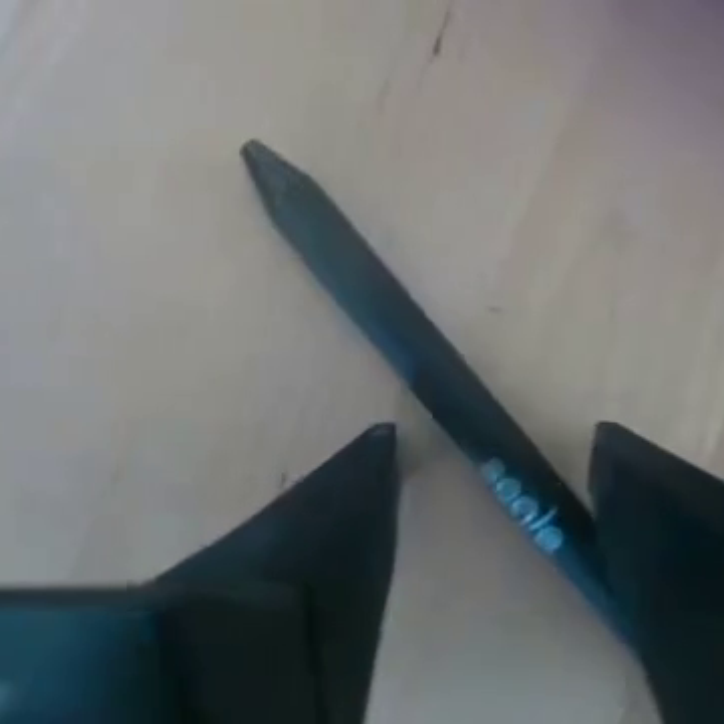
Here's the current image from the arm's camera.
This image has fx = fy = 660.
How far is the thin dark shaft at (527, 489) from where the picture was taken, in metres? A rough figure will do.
0.09 m
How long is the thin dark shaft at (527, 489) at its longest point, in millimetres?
84 mm
